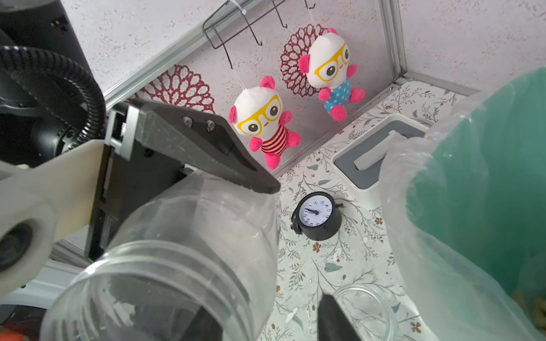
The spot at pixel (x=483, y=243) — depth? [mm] 295 millimeters
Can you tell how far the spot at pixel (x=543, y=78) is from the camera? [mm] 221 millimeters
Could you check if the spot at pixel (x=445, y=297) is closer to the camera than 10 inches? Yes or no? Yes
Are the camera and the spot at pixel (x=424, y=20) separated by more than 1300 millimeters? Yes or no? No
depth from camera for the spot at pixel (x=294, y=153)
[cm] 71.4 centimeters
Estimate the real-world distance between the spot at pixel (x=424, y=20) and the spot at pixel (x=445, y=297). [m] 0.660 meters
